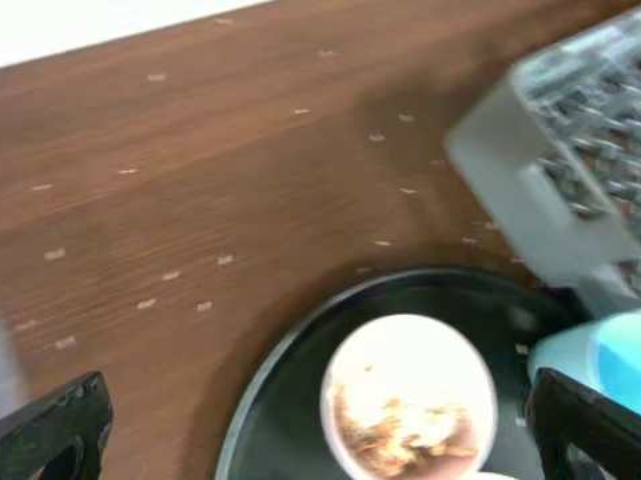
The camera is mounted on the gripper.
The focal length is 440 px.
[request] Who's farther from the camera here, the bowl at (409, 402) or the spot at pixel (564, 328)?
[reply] the spot at pixel (564, 328)
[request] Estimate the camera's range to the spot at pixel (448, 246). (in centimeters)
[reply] around 39.0 centimeters
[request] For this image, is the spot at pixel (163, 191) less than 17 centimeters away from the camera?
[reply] no
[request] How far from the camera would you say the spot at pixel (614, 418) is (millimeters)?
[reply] around 70 millimeters
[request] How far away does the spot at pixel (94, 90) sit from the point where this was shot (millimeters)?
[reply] around 382 millimeters
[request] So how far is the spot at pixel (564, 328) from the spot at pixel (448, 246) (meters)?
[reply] around 0.121 meters
